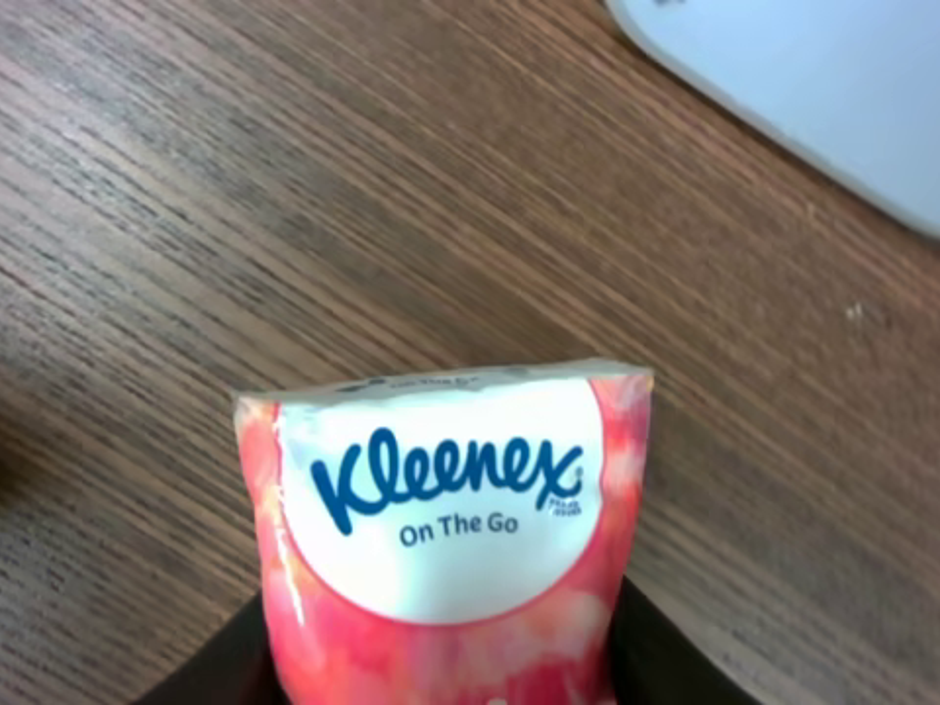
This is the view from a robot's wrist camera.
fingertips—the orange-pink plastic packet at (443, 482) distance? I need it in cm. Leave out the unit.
3.8
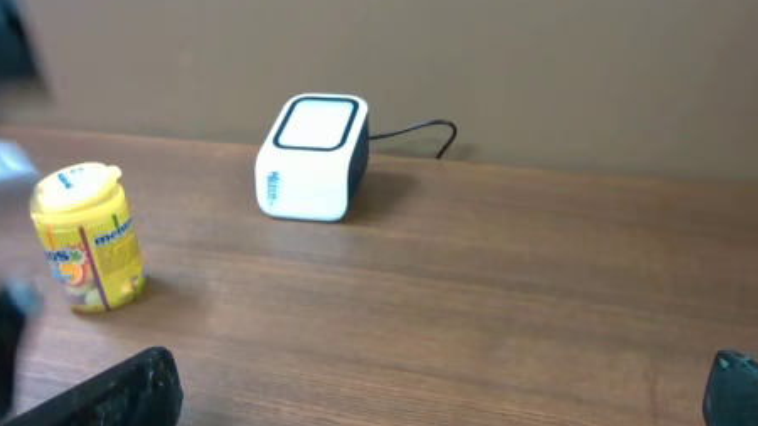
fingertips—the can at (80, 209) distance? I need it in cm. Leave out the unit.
36.2
